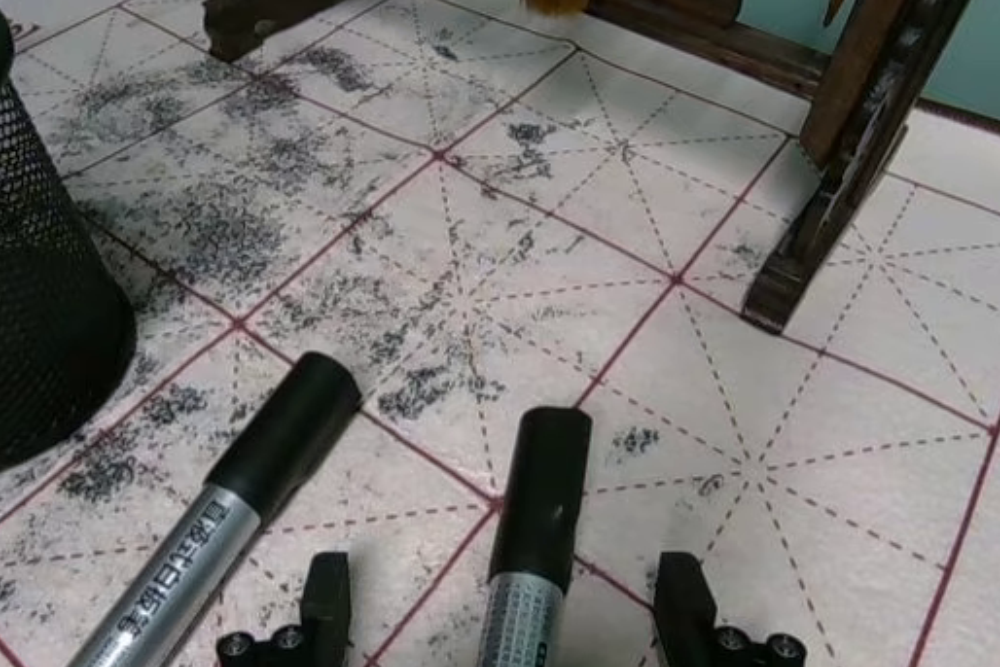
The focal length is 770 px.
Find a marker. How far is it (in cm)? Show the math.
Position in the image: (197, 553)
Endpoints: (140, 572), (198, 615)
Size in the image = sqrt((198 - 140)^2 + (615 - 572)^2) = 72 px
Real size ≈ 1.6 cm
Depth = focal length * real size / size in the image = 770 * 1.6 / 72 = 17.1 cm
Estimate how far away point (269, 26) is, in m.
0.343
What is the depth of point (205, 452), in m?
0.210
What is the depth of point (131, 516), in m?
0.199
